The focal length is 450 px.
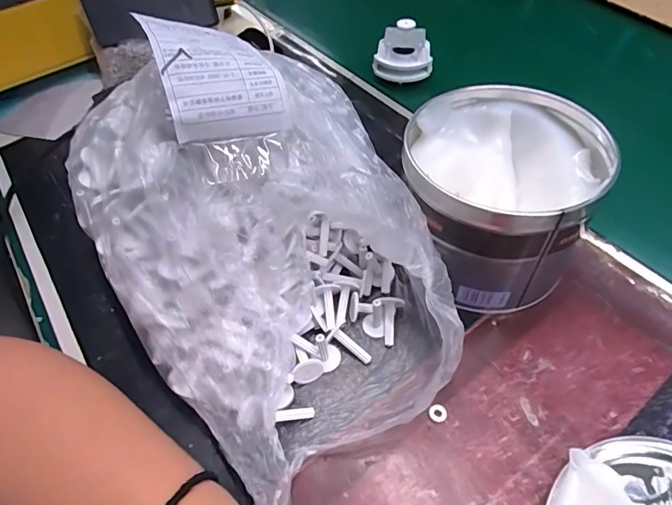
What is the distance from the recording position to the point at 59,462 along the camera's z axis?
0.219 metres

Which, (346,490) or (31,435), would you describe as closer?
(31,435)

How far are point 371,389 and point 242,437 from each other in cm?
8.5

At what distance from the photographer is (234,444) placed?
25.6cm

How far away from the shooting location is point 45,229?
39.8cm

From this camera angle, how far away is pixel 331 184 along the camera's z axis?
264mm

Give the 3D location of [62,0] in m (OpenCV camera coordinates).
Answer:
(-0.291, -0.267, 0.480)

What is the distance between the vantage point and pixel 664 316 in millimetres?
315

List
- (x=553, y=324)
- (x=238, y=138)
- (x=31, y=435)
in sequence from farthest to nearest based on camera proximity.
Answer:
(x=553, y=324) → (x=238, y=138) → (x=31, y=435)

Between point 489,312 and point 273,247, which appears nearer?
point 273,247

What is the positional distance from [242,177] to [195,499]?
18.0cm

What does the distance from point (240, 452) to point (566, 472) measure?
178 mm

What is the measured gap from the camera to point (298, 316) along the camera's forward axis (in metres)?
0.301

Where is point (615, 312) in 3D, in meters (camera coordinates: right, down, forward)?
(0.197, 0.042, 0.318)

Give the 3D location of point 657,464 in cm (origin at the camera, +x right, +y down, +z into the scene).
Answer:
(18.2, 12.0, 25.5)

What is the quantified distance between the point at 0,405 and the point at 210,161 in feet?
0.564

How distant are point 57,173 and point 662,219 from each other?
737mm

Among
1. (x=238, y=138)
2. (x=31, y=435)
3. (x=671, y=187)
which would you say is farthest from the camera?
(x=671, y=187)

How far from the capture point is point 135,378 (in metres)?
0.308

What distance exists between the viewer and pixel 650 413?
0.898 ft

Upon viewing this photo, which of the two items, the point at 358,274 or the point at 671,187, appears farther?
the point at 671,187

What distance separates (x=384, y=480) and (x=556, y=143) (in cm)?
24.9

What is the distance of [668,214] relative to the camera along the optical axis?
0.607 metres
